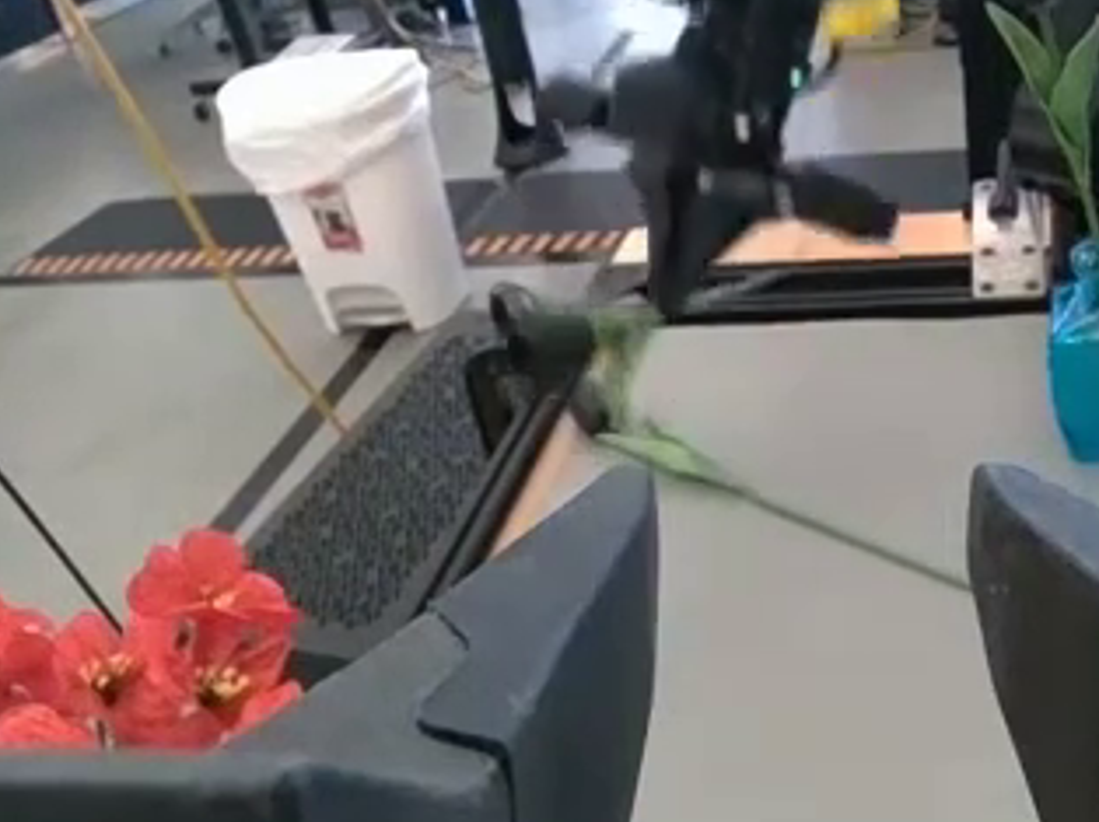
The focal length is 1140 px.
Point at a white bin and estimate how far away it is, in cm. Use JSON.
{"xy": [327, 117], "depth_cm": 232.3}
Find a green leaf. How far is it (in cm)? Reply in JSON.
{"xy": [1027, 47], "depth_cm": 70.0}
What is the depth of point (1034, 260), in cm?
79.3
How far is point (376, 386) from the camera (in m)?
2.483
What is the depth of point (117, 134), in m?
4.263
